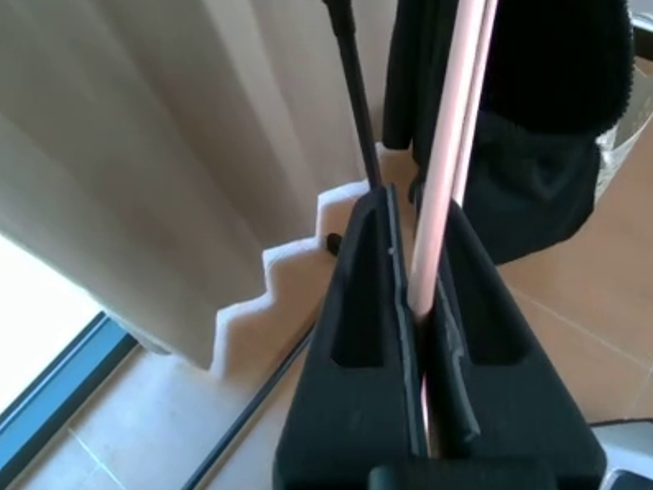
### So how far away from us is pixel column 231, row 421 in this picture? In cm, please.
115.6 cm.

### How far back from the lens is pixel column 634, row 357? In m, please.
1.068 m.

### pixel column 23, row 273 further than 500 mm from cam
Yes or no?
Yes.

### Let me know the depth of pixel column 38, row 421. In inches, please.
46.0 in.

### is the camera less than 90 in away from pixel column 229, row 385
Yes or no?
Yes.

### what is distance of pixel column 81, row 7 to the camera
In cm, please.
66.9 cm.

